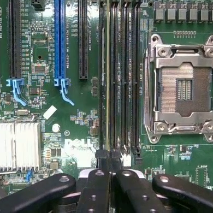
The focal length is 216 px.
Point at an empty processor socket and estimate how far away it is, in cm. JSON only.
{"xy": [183, 87], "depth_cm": 20.2}
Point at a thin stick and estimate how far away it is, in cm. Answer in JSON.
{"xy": [107, 60], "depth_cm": 19.8}
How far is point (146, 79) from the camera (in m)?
0.201
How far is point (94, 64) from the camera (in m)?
0.199
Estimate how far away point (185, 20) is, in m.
0.201
